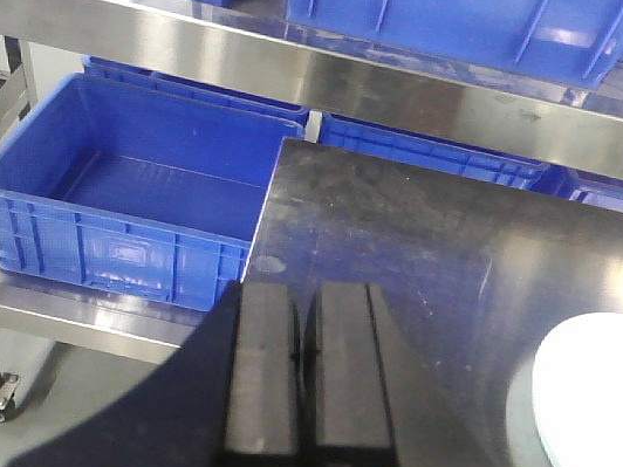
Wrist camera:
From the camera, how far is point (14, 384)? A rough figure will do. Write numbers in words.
one hundred ten centimetres

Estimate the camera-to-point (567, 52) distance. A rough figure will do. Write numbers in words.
fifty-three centimetres

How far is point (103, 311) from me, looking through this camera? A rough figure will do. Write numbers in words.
eighty-six centimetres

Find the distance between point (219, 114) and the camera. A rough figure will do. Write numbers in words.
one hundred one centimetres

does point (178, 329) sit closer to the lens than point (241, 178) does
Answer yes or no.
yes

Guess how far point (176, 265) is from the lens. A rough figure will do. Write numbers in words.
eighty-three centimetres

